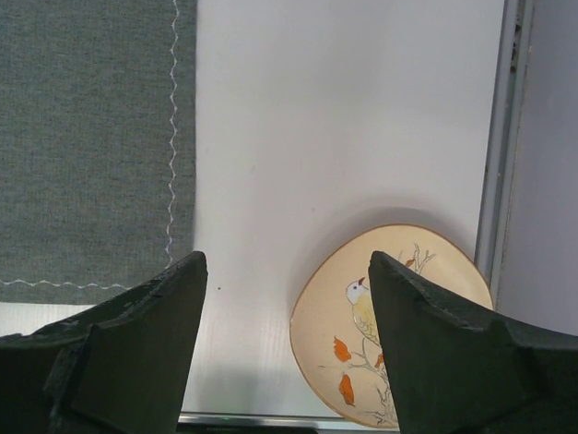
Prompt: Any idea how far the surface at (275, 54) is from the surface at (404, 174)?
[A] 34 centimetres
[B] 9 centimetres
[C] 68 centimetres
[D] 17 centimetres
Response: D

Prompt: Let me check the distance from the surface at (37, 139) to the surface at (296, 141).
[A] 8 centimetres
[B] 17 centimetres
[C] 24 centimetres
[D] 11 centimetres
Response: C

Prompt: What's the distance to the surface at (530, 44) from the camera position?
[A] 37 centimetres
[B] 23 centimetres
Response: A

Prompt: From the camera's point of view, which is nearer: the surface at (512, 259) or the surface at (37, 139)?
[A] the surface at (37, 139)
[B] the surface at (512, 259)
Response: A

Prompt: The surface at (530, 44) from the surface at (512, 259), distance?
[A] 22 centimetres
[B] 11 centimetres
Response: A

